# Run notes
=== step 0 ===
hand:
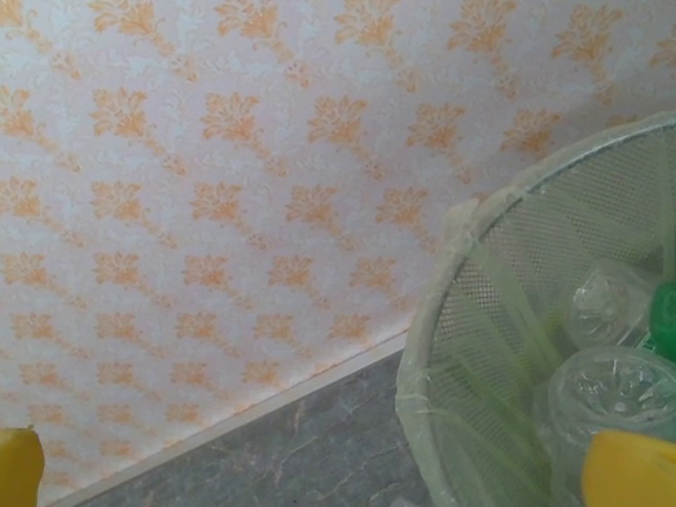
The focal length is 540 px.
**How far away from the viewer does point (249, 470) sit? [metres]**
0.679

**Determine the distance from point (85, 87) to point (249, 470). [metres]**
0.492

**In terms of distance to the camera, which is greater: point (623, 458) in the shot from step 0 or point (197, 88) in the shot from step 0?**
point (197, 88) in the shot from step 0

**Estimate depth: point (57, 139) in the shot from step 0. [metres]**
0.458

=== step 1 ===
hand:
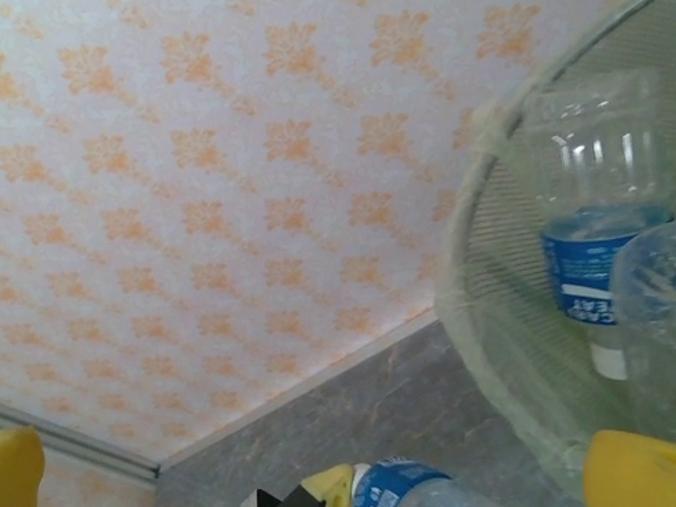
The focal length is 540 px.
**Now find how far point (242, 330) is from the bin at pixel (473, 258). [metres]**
0.525

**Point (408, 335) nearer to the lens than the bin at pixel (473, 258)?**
no

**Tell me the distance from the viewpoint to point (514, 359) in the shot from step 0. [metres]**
0.353

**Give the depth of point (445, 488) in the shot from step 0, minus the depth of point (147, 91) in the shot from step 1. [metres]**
-0.254

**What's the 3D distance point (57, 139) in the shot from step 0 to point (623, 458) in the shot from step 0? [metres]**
0.492

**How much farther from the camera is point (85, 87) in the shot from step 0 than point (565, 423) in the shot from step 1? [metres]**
0.230

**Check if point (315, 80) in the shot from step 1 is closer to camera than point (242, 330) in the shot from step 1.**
yes

